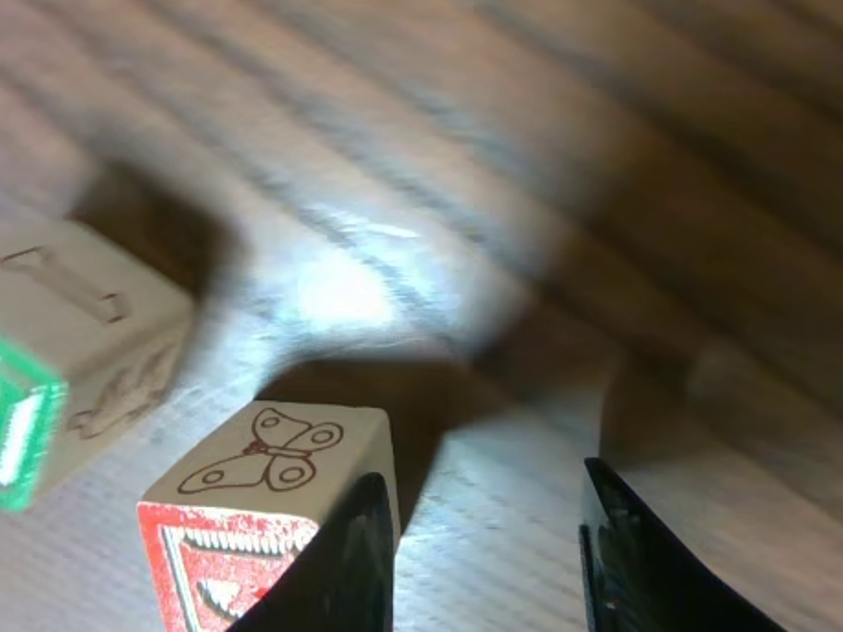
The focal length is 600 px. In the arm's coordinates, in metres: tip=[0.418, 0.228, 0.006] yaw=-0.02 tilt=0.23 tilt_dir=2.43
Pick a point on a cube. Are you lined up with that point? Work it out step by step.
Cube: at (39, 326)
Going straight down, the gripper lands at: (480, 472)
Offset right in the picture ≈ -0.060 m
Offset up in the picture ≈ 0.032 m
Picture right, in the arm's axes = (cos(yaw), sin(yaw)) = (cos(-0.02), sin(-0.02)) = (1.000, -0.020)
Picture up, in the arm's axes = (-sin(yaw), cos(yaw)) = (0.020, 1.000)
Move = offset right × picture right + offset up × picture up = -0.060 × (1.000, -0.020) + 0.032 × (0.020, 1.000) = (-0.059, 0.033) m
Goal = tip + move = (0.418, 0.228) + (-0.059, 0.033) = (0.359, 0.261) m
Distance to move = √((-0.059)² + 0.033²) = 0.068 m
Lined up (within 0.02 m)? 0.068 ≥ 0.02, so no
